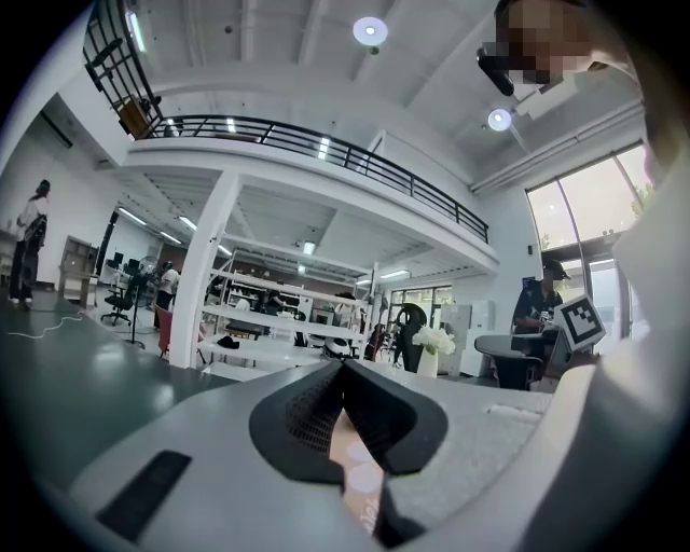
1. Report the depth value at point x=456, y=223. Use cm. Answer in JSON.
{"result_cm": 250.9}
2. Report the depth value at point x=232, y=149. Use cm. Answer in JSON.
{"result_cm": 151.9}
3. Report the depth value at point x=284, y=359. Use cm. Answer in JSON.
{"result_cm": 167.0}
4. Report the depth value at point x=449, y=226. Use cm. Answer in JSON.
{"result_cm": 242.2}
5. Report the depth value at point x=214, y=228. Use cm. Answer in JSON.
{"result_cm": 147.9}
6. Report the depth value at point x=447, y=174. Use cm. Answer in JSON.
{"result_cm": 338.1}
